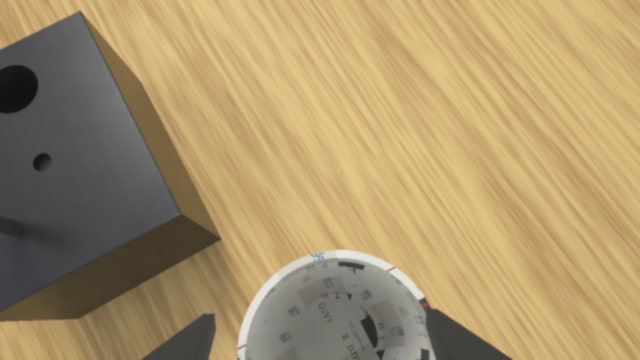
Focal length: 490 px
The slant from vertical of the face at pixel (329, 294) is 15 deg.
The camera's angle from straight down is 15 deg.
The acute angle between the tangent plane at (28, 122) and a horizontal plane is 0 deg.
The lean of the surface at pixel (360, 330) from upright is 90 deg.
